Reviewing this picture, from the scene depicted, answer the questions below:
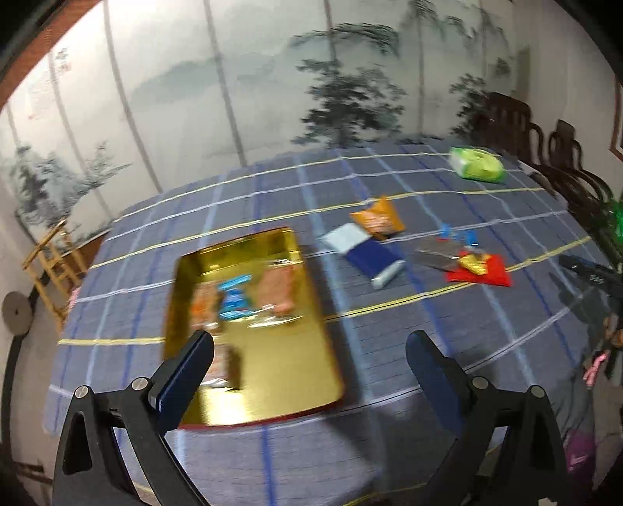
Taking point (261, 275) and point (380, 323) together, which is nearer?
point (380, 323)

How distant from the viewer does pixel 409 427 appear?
178 millimetres

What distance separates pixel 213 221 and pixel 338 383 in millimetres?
395

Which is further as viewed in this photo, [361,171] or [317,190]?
[361,171]

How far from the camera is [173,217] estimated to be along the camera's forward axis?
496 mm

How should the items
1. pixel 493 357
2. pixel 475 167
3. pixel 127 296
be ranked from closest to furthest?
pixel 493 357 < pixel 127 296 < pixel 475 167

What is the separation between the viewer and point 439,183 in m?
0.460

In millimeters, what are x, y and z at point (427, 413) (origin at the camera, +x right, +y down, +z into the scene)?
(117, 147, 184)

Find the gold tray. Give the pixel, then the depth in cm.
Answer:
[273,350], 25.7 cm

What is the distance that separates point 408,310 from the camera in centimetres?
26.8

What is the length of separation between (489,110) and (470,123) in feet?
0.584

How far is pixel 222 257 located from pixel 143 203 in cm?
50.9

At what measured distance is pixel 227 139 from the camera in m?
0.979

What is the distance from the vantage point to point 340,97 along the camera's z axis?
0.904m

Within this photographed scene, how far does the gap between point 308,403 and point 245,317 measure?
5.25 inches

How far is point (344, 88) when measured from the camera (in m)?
0.871

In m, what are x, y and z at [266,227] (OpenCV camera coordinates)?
(-0.077, -0.066, 0.412)

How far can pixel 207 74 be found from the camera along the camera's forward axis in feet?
2.387
